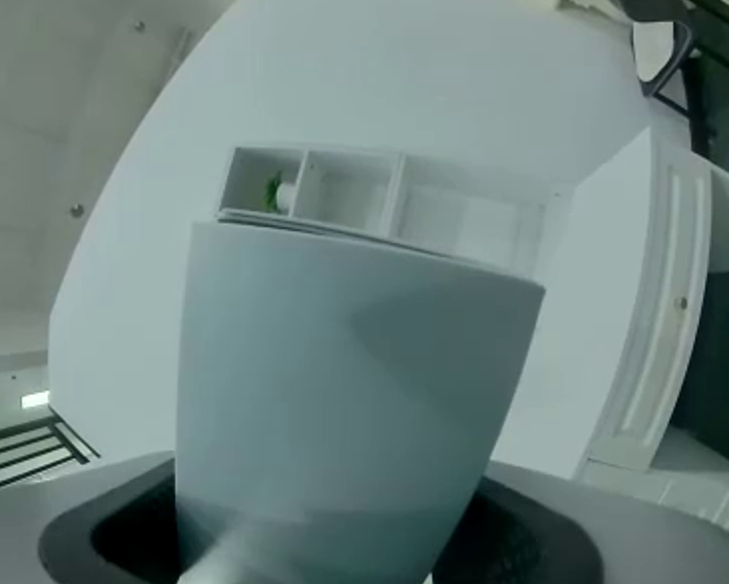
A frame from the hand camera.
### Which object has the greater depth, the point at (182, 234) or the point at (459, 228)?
the point at (182, 234)

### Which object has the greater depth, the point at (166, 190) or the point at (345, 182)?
the point at (166, 190)

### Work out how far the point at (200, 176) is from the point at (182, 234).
0.31 meters

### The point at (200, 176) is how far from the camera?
1.30 meters

